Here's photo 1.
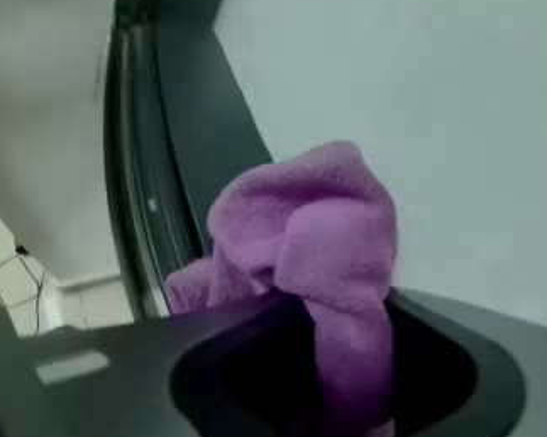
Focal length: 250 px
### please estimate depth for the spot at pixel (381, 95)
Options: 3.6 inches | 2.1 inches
3.6 inches

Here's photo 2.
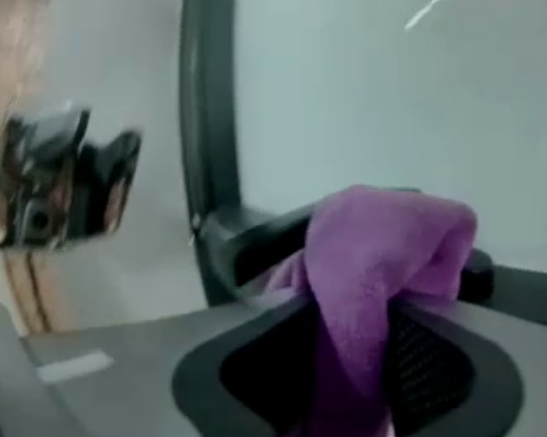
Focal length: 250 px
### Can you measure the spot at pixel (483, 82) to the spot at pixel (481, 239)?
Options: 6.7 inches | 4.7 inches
4.7 inches

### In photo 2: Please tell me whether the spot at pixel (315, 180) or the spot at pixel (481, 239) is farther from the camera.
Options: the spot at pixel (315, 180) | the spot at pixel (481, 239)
the spot at pixel (315, 180)

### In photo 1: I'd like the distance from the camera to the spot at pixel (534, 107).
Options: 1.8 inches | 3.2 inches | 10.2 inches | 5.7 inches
1.8 inches

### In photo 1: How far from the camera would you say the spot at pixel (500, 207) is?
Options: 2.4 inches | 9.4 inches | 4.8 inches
2.4 inches

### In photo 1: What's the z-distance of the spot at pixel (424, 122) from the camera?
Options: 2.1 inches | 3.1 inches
3.1 inches

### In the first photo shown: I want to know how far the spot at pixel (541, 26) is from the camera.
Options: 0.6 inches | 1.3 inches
1.3 inches

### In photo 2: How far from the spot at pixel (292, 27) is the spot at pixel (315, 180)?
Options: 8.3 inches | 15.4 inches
8.3 inches

